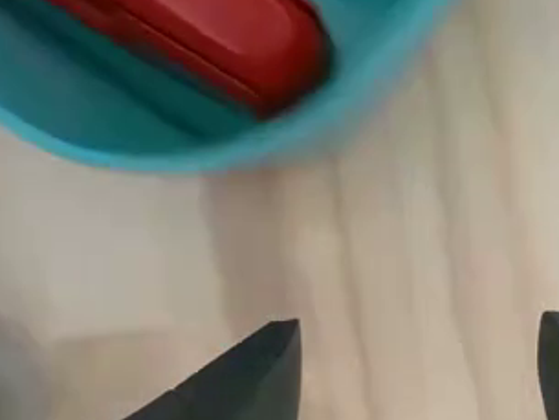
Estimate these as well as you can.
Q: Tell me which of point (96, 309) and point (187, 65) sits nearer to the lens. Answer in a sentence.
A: Depth-wise, of point (96, 309) and point (187, 65), the nearer is point (187, 65).
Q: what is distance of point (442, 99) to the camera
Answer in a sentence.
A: The camera sees point (442, 99) at a depth of 21.8 centimeters.
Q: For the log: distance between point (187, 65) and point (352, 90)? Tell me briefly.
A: Straight-line distance, point (187, 65) to point (352, 90): 9.9 centimeters.
